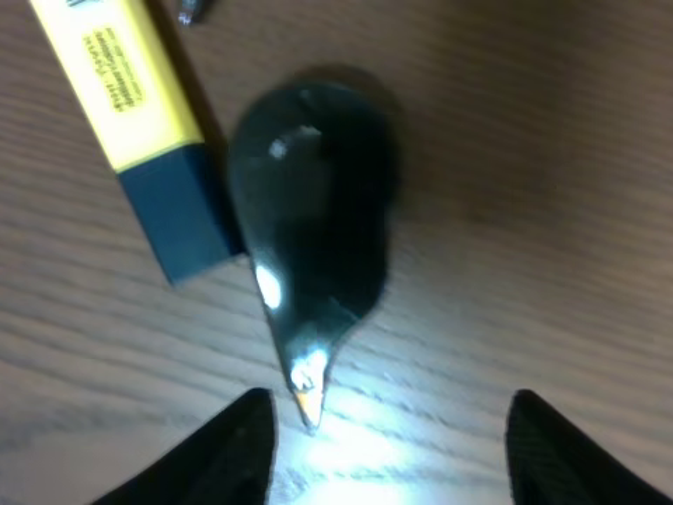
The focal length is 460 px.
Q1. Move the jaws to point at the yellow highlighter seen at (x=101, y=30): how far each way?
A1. Left by 7.1 centimetres and up by 7.3 centimetres.

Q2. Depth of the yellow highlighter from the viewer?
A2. 11.3 centimetres.

